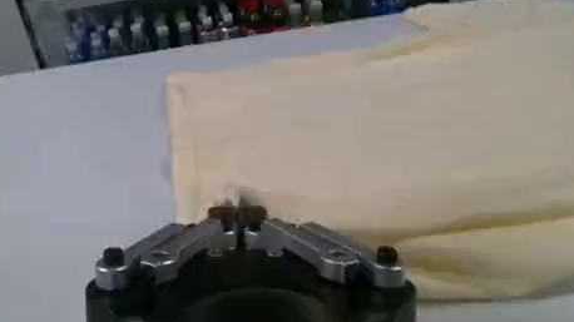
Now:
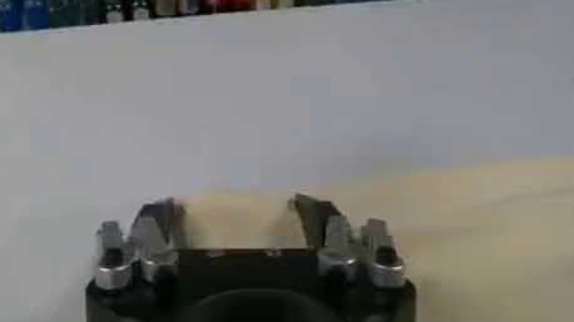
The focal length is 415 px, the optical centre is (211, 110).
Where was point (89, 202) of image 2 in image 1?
[169, 149]
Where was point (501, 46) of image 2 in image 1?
[475, 40]
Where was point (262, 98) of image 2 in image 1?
[284, 86]
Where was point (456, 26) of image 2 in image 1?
[441, 29]
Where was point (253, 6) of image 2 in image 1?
hidden
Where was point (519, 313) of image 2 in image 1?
[448, 186]
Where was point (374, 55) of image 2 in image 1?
[371, 54]
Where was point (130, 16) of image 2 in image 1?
hidden
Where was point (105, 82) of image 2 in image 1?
[172, 84]
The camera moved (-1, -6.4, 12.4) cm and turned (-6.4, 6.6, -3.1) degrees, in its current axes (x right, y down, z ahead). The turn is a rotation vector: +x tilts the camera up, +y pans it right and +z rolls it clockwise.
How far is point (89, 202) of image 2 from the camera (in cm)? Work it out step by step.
In image 1: (169, 149)
Lens distortion: small
Without the rotation = (169, 149) rotated by (6.4, -6.6, 3.1) degrees = (119, 99)
Disparity in y = 99 − 202 = -103 px
Pixels from centre = 99 − 110 = -11 px
Depth = (focal length × move down − pixels from centre × move ahead) / disparity = (415 × (-6.4) − (-11) × 12.4) / (-103) = (-2656 − (-136.4)) / (-103) = -2519.6 / (-103) = 24.5 cm
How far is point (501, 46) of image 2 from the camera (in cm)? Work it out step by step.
In image 1: (475, 40)
Lens distortion: small
Without the rotation = (475, 40) rotated by (6.4, -6.6, 3.1) degrees = (422, 10)
Disparity in x = 422 − 501 = -79 px
Pixels from centre = 422 − 211 = 211 px
Depth = (focal length × move right − pixels from centre × move ahead) / disparity = (415 × (-1) − 211 × 12.4) / (-79) = (-415 − 2616.4) / (-79) = -3031.4 / (-79) = 38.4 cm
